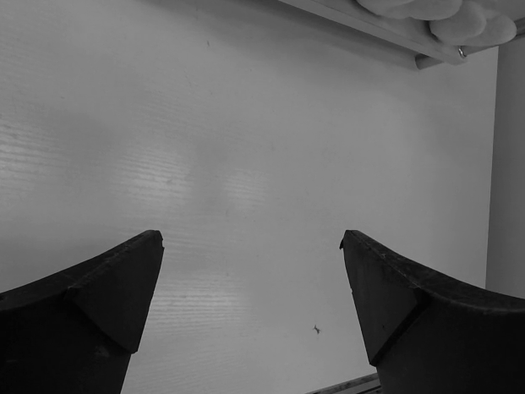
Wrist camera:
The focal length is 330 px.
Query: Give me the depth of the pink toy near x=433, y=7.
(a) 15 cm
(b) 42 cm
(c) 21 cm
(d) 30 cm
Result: (d)
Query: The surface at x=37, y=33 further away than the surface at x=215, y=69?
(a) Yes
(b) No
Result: (b)
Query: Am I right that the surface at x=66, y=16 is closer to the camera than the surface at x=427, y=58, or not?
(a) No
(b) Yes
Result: (b)
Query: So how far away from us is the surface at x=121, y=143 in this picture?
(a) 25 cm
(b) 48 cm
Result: (a)
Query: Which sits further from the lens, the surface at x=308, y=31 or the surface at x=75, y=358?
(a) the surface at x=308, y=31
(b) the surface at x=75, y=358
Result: (a)
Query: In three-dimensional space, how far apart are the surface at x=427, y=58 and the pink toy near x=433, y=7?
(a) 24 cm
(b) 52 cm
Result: (a)
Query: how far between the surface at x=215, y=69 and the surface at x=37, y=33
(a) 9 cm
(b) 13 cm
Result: (b)
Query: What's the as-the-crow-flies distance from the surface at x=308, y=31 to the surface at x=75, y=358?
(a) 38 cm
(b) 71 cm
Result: (a)
